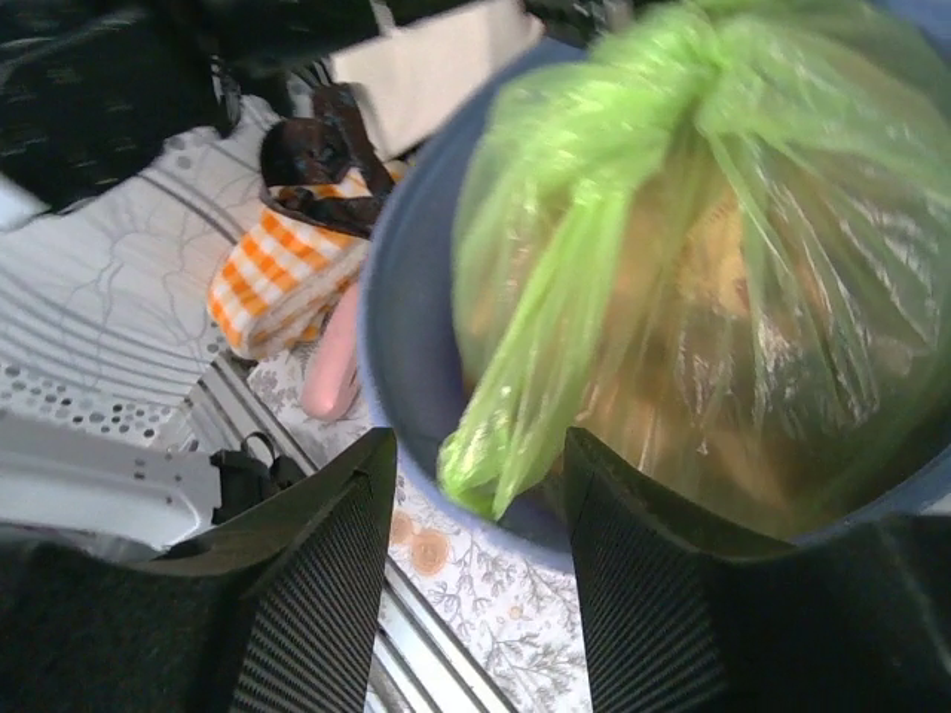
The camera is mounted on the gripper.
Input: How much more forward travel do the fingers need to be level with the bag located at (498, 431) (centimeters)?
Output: 1.0 centimeters
